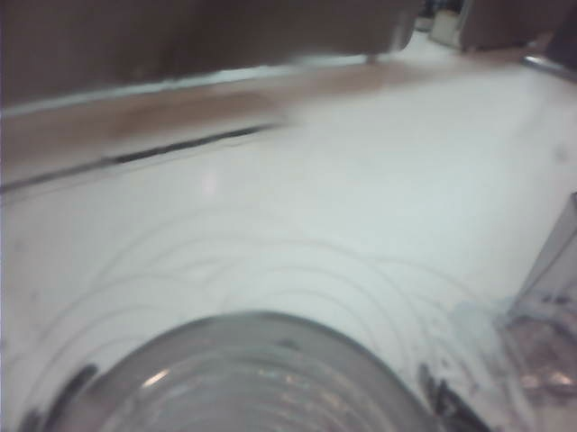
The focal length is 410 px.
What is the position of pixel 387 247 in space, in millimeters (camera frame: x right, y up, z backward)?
(72, -24, -322)

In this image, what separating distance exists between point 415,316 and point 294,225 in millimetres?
115

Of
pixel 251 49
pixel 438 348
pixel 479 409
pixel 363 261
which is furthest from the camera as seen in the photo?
pixel 251 49

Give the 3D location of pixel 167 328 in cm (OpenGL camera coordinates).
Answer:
(-7.3, -6.3, -23.2)

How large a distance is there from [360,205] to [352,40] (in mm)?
411

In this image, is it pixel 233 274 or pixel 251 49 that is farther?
pixel 251 49

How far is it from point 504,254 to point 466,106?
37.9cm

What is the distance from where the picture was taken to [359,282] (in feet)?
0.937

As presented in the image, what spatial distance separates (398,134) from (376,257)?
0.823 feet

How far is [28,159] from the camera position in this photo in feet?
1.117

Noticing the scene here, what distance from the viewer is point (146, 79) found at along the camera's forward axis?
0.477m

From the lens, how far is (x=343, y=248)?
0.312 m

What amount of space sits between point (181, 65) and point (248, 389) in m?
0.404

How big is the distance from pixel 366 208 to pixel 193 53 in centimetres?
29.4

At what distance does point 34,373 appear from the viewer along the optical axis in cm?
19.9

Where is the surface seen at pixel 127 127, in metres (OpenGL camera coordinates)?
(-0.169, 0.091, -0.413)

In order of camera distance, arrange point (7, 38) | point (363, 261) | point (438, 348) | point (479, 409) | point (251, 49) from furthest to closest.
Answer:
point (251, 49) > point (7, 38) > point (363, 261) > point (438, 348) > point (479, 409)

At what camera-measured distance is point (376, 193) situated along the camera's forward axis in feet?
1.274

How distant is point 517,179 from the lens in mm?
459

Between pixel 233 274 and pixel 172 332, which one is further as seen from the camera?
pixel 233 274

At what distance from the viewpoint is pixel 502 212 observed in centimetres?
39.4

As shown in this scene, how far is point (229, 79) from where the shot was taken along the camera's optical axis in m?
0.557

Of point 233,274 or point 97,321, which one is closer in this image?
point 97,321
